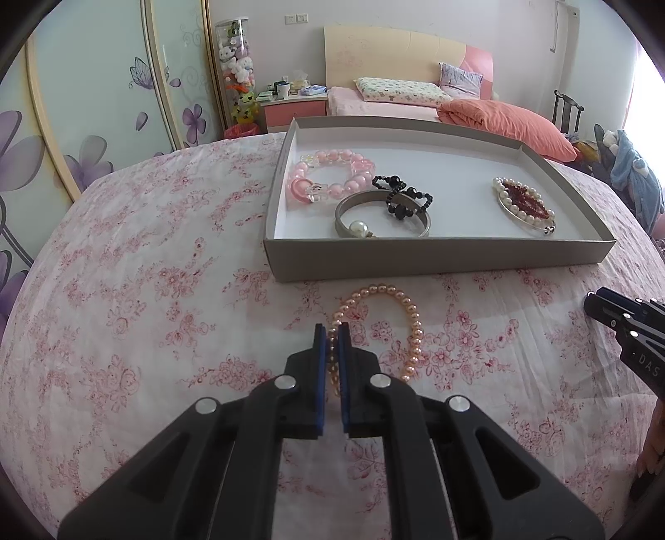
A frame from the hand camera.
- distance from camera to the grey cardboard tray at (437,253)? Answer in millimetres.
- 133 mm.
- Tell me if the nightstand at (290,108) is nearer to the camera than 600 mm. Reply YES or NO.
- NO.
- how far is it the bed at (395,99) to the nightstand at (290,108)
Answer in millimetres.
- 721 mm.
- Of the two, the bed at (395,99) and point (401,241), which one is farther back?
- The bed at (395,99).
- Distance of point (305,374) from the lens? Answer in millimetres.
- 85 mm.
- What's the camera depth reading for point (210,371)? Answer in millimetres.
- 116 mm.
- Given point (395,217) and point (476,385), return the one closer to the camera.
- Point (476,385).
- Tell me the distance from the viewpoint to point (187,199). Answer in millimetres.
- 214 mm.
